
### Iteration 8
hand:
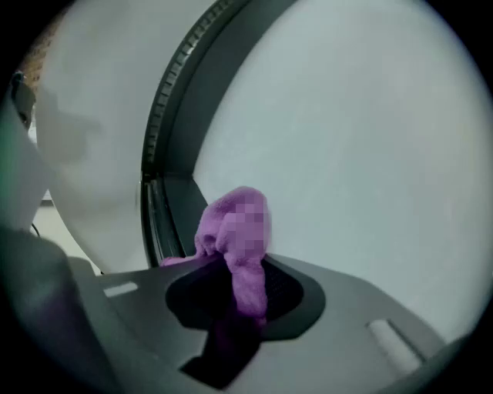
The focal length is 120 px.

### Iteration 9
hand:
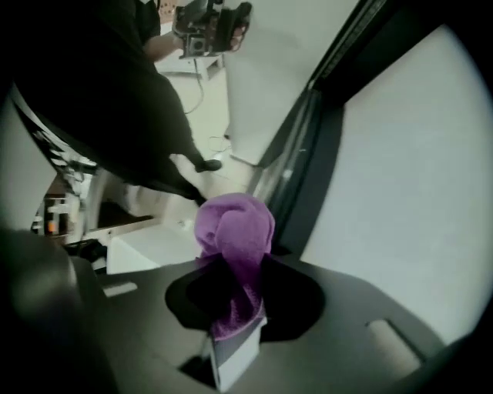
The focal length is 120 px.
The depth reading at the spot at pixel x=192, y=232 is forty inches.
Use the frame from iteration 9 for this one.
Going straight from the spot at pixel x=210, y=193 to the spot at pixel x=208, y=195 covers one inch.
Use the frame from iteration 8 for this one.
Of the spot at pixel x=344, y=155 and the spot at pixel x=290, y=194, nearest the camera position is the spot at pixel x=344, y=155.
